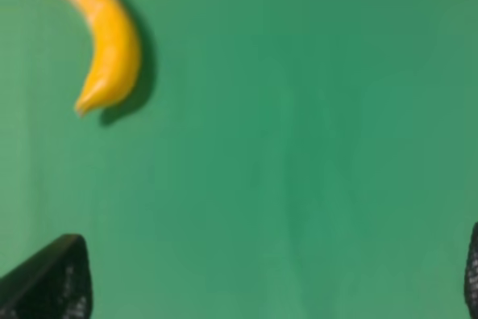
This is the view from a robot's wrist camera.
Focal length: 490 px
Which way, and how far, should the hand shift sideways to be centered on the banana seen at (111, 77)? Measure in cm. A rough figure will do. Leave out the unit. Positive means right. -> -11
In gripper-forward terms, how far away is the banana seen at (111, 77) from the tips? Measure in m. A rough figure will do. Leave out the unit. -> 0.28
